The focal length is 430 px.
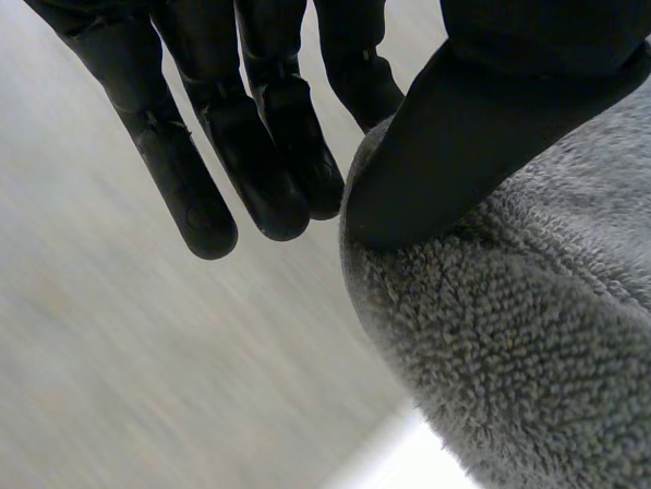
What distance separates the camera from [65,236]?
49.0cm

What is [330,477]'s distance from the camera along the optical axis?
55.2 cm

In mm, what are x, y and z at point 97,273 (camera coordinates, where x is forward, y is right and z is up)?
(496, -263, -33)

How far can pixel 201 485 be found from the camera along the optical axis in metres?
0.500

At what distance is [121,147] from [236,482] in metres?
0.429

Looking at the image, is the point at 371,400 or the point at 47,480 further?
the point at 371,400

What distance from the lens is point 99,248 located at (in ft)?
1.643

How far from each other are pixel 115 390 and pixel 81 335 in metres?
0.072

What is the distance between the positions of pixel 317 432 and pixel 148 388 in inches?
8.59

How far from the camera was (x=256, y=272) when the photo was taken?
22.02 inches

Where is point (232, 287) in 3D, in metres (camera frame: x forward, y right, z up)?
(0.546, -0.118, -0.055)

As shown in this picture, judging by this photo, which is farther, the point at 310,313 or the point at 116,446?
the point at 310,313

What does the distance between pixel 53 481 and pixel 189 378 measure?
165 millimetres

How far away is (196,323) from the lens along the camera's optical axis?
525 millimetres

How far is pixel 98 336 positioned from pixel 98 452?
0.125m

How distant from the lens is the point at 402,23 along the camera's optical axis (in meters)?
0.701

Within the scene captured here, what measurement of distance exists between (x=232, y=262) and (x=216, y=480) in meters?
0.262

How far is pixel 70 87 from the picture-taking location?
20.28 inches

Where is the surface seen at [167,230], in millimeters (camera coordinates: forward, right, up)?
(529, -194, 17)

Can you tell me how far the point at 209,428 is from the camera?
513mm
